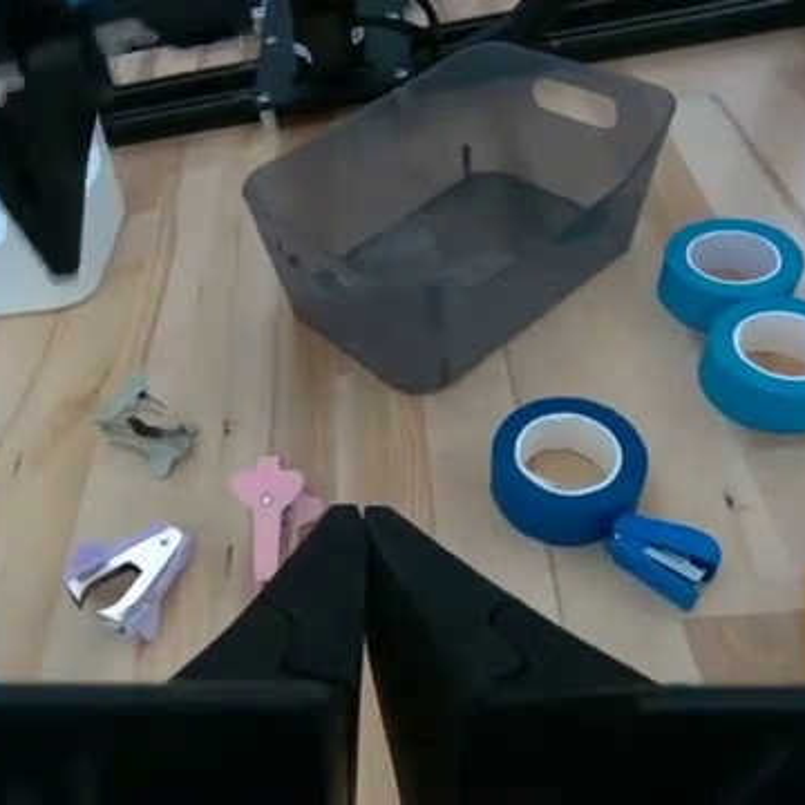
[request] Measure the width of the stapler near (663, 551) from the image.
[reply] Roughly 1.0 inches
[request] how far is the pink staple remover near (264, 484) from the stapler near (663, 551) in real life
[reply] Roughly 6.2 inches
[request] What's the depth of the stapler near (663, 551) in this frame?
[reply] Roughly 10.9 inches
